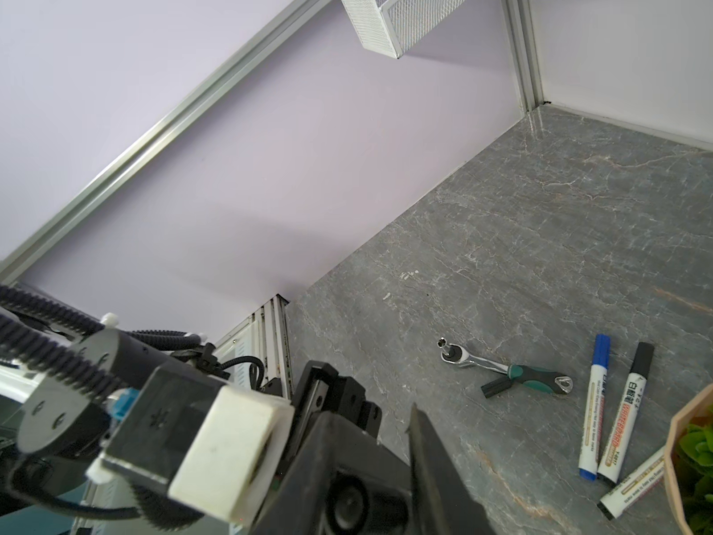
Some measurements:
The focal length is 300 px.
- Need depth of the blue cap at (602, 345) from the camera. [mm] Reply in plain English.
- Seen from the camera, the blue cap at (602, 345) lies at a depth of 320 mm.
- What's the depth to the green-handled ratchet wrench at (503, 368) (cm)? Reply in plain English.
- The range from the camera to the green-handled ratchet wrench at (503, 368) is 36.8 cm.
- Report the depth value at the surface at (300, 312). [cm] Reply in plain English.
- The depth of the surface at (300, 312) is 66.9 cm.
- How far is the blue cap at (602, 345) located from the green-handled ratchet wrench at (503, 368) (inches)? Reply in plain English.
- distance from the blue cap at (602, 345) to the green-handled ratchet wrench at (503, 368) is roughly 4.2 in
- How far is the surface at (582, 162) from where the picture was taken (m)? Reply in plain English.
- The surface at (582, 162) sits 0.473 m from the camera.
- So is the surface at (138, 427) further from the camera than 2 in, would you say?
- Yes.
